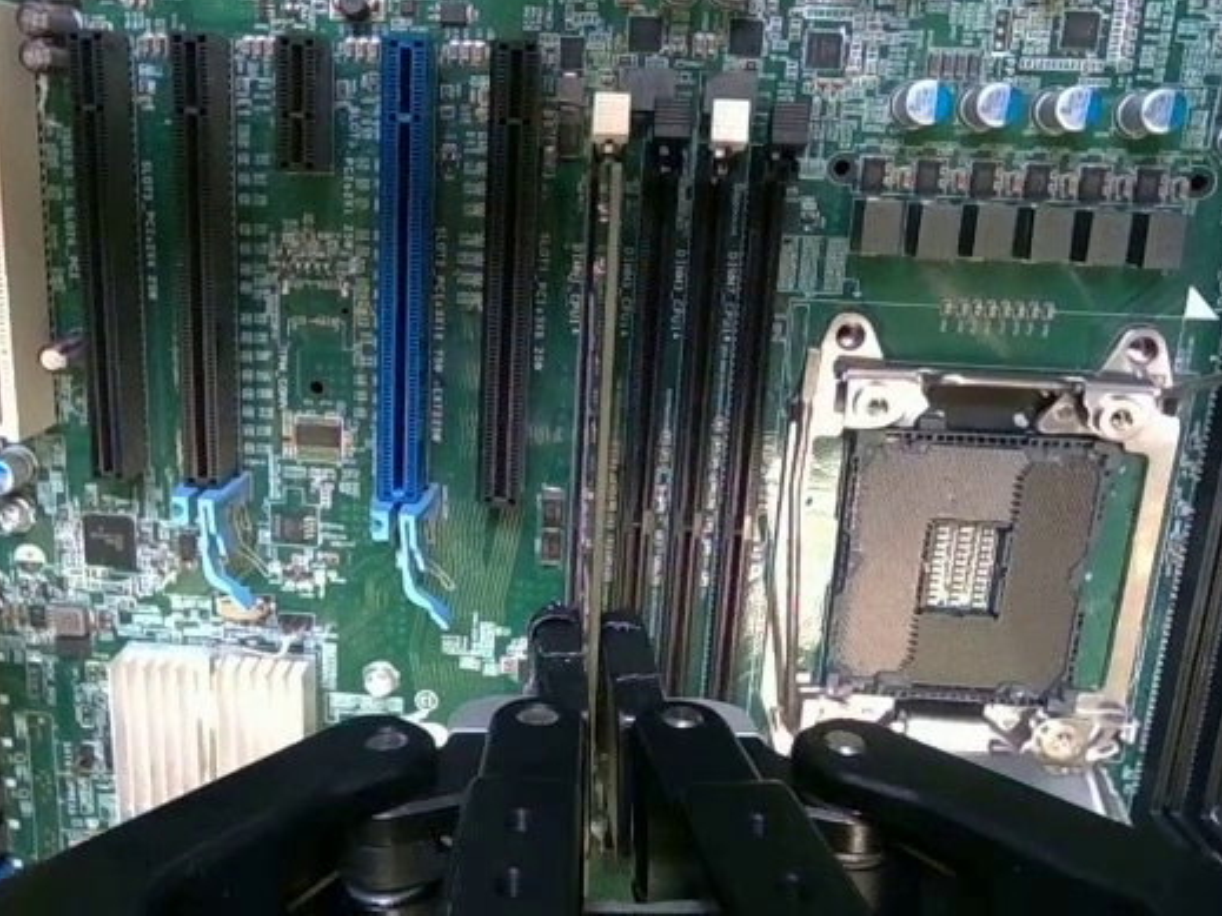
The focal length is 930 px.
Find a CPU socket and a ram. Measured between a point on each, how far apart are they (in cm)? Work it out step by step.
CPU socket: pixel (975, 540), depth ≈ 18.8 cm
Ram: pixel (599, 396), depth ≈ 18.5 cm
Gap across the image ≈ 8.3 cm
Depth gap = 18.8 - 18.5 = 0.3 cm
Distance = √(gap across the image² + depth gap²) = √(8.3² + 0.3²) = 8.3 cm
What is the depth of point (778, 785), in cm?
8.9
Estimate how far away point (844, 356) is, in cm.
18.1
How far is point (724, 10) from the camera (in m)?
0.173
